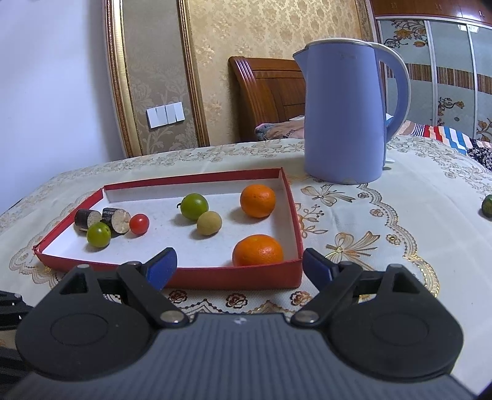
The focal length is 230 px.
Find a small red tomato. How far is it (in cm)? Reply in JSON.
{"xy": [139, 223], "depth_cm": 27.2}
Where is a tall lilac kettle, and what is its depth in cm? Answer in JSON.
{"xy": [347, 117], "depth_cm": 30.6}
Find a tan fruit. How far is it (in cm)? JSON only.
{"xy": [209, 222], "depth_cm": 25.1}
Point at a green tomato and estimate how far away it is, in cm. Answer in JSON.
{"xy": [193, 206], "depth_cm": 27.9}
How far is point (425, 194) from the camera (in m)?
0.270
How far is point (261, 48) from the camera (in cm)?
124.2
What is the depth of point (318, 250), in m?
0.218
